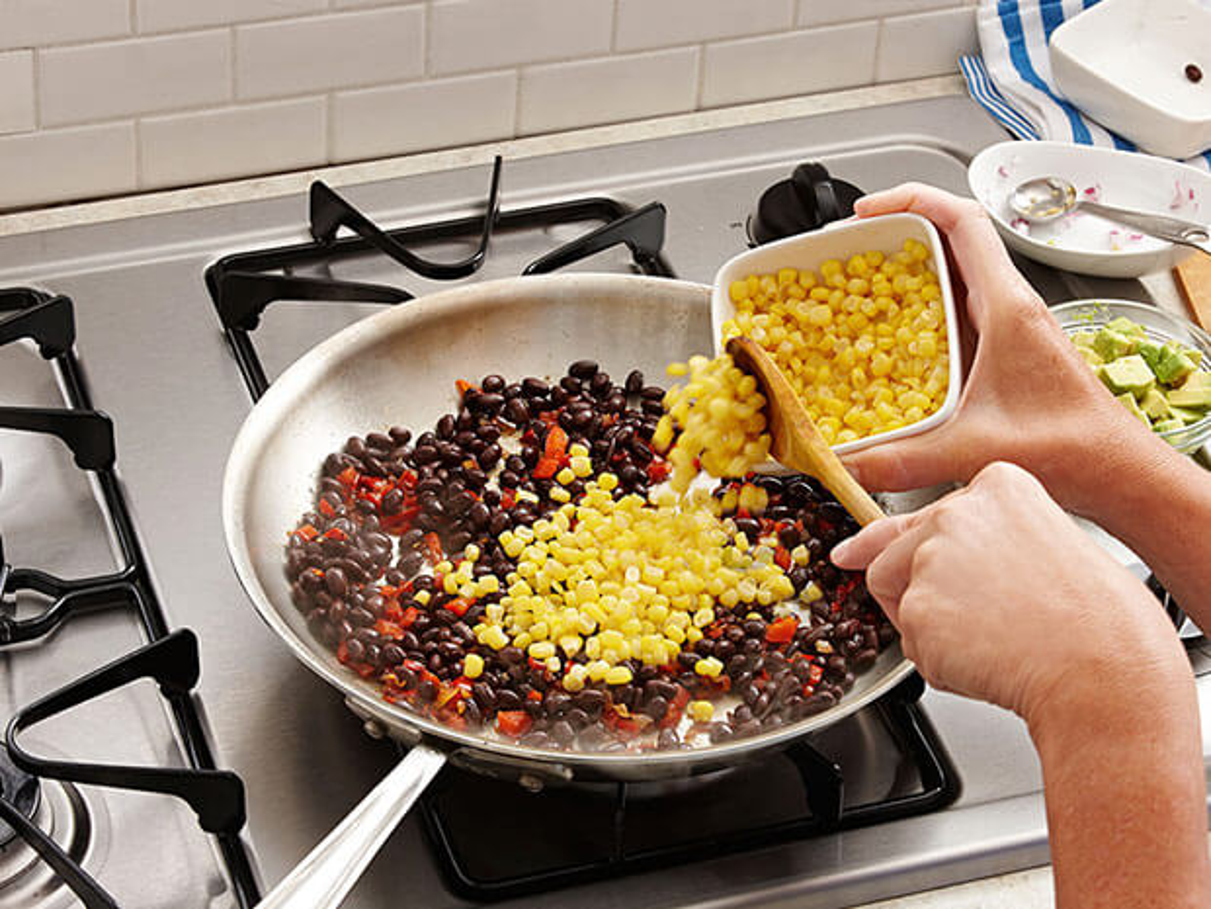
Input: What is the depth value of the metal spoon at [1065, 200]?
Output: approx. 1.58 m
